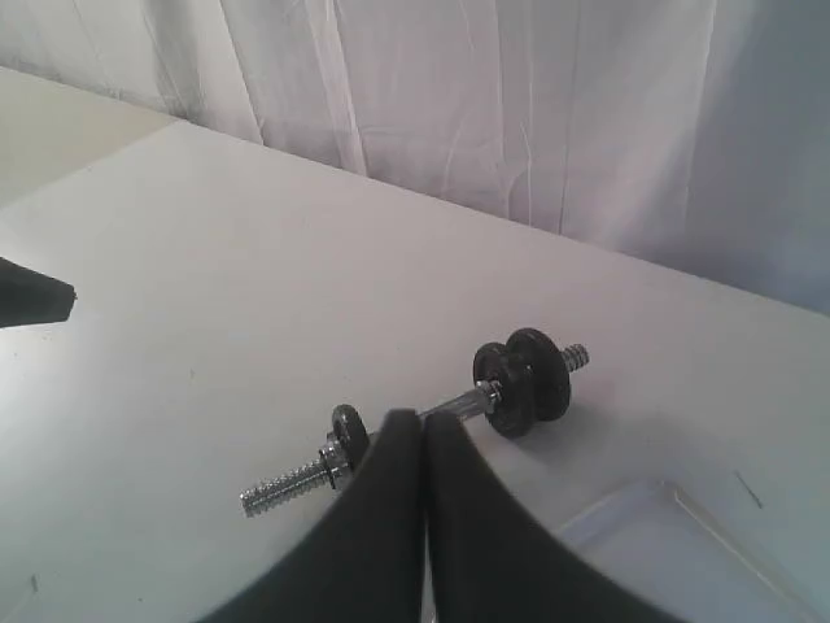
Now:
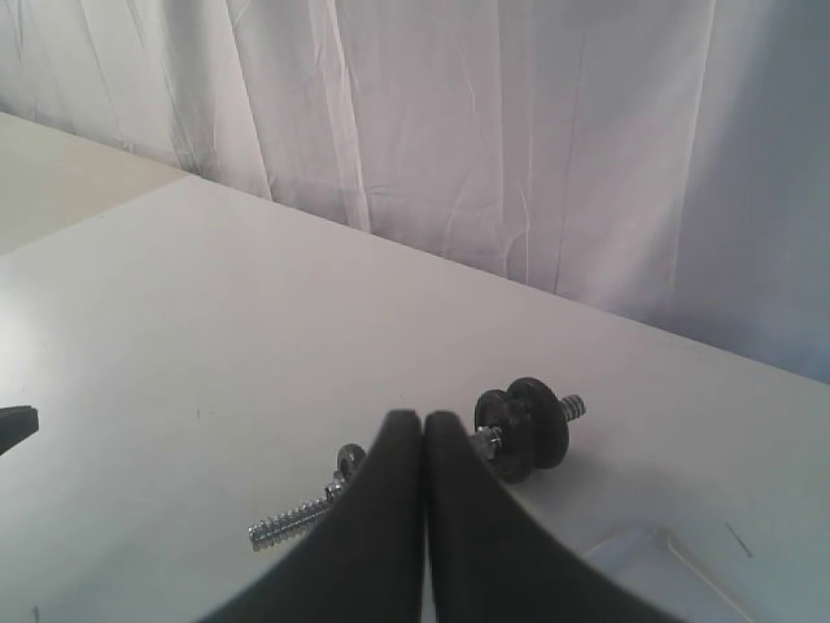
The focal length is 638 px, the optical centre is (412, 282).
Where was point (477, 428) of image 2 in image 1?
[476, 383]
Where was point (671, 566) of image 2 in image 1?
[677, 518]
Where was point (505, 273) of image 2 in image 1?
[507, 213]
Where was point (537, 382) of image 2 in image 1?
[537, 333]
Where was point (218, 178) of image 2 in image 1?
[207, 122]
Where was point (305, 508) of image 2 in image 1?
[298, 472]
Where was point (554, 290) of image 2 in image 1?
[559, 230]
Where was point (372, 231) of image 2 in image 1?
[368, 174]
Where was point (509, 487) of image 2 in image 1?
[509, 440]
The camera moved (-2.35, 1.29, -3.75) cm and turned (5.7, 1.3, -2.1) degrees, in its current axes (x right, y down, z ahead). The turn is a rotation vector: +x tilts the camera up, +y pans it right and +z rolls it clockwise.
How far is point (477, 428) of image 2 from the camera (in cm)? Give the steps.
Match in image 1: (476, 383)
Lens distortion: small
With the camera's turn undone = (476, 383) rotated by (-5.7, -1.3, 2.1) degrees = (458, 451)
Parallax in y = 451 - 428 = 23 px
Pixels from centre = 451 - 282 = 169 px
Depth = (focal length * move down - pixels from centre * move ahead) / parallax = (638 * 1.29 - 169 * (-3.75)) / 23 = (823.02 - (-633.75)) / 23 = 1456.77 / 23 = 63.3 cm
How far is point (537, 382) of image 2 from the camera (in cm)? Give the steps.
Match in image 1: (537, 333)
Lens distortion: small
With the camera's turn undone = (537, 333) rotated by (-5.7, -1.3, 2.1) degrees = (520, 402)
Parallax in y = 402 - 382 = 20 px
Pixels from centre = 402 - 282 = 120 px
Depth = (focal length * move down - pixels from centre * move ahead) / parallax = (638 * 1.29 - 120 * (-3.75)) / 20 = (823.02 - (-450)) / 20 = 1273.02 / 20 = 63.7 cm
